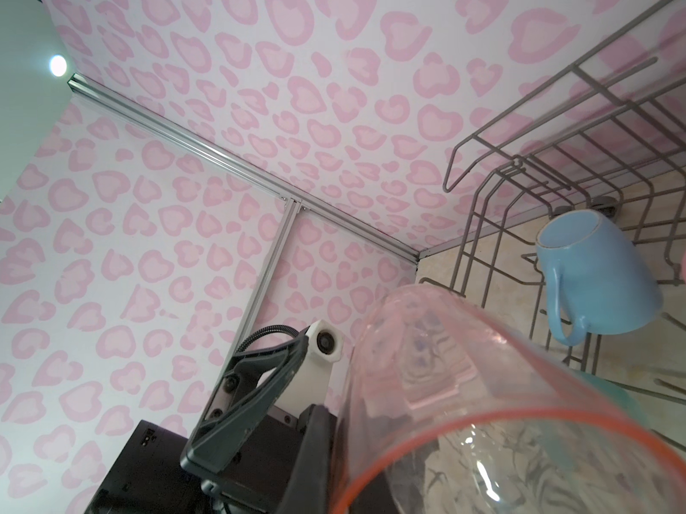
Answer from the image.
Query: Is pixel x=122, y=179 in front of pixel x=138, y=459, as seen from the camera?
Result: No
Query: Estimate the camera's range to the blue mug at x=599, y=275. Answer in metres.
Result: Approx. 0.277 m
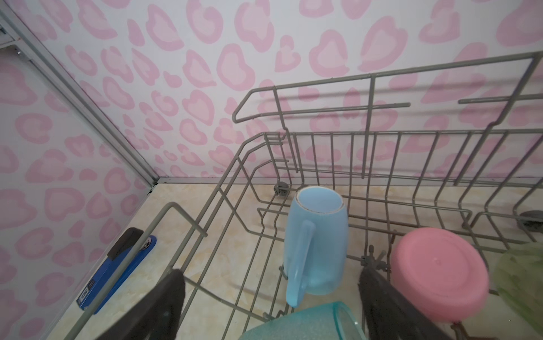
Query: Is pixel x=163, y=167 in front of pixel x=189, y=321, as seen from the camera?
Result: No
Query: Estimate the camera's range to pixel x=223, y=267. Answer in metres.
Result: Approx. 0.359 m
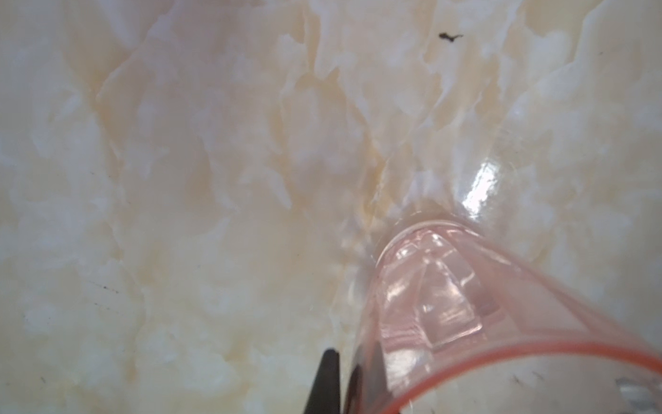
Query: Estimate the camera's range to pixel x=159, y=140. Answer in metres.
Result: Approx. 0.147 m
